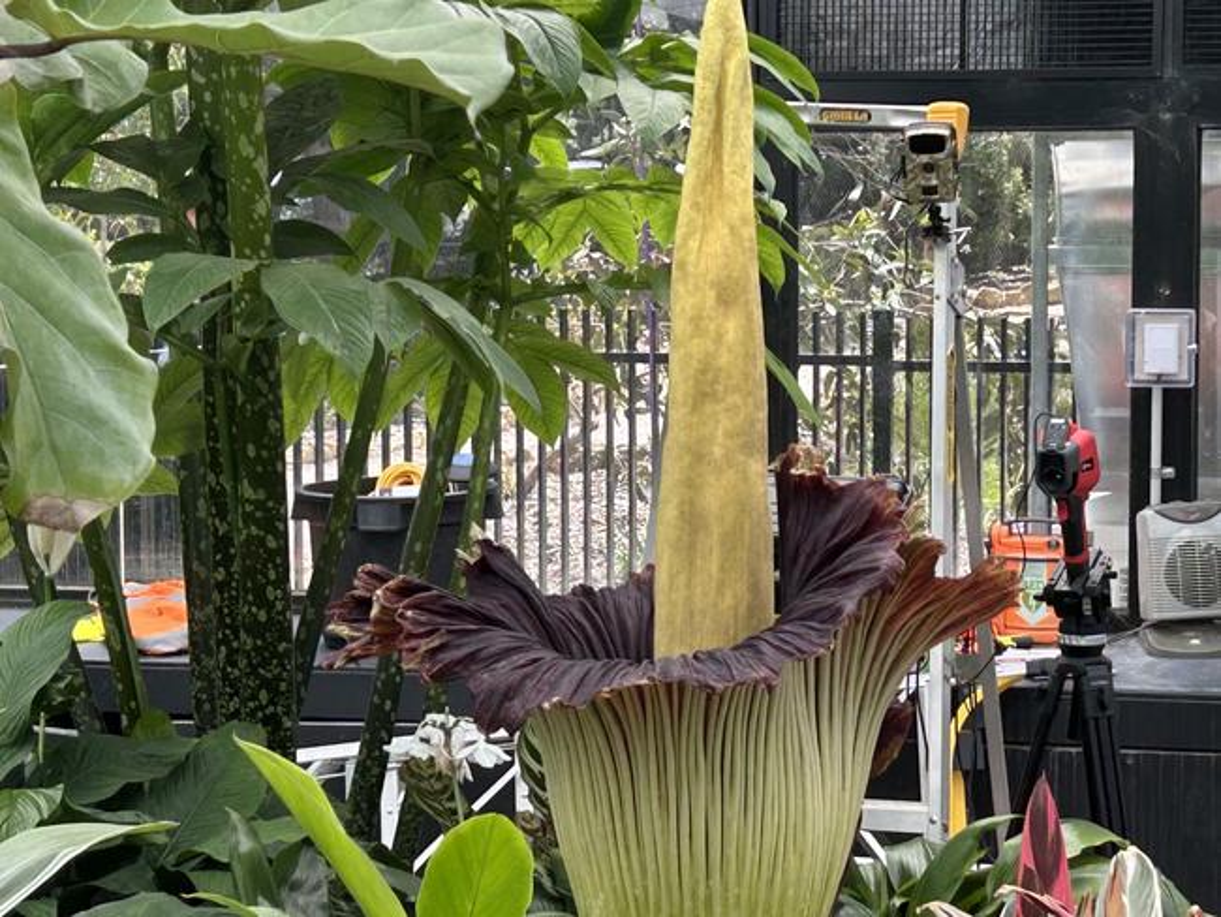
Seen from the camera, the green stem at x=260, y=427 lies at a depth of 368 centimetres.
